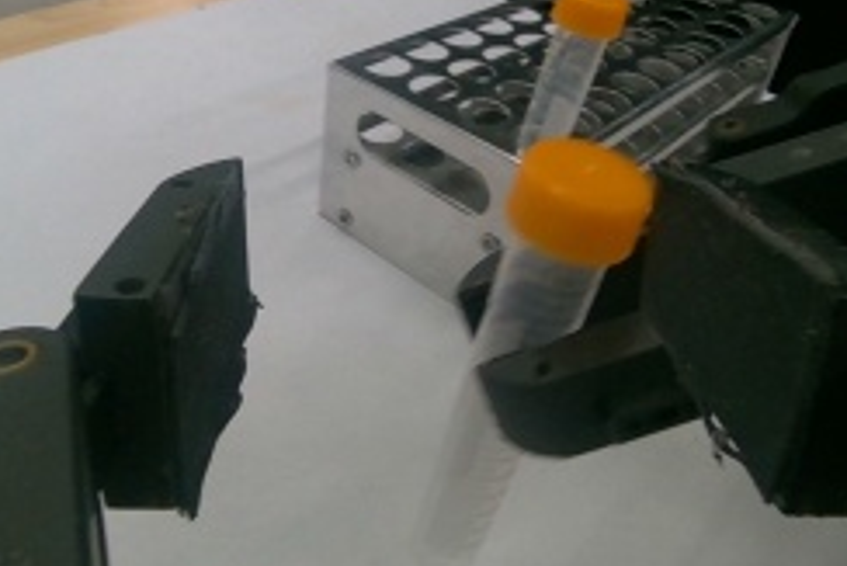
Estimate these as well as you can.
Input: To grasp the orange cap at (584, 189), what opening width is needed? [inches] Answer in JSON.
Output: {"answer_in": 0.7}
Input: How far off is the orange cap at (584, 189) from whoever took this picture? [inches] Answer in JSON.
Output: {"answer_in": 4.3}
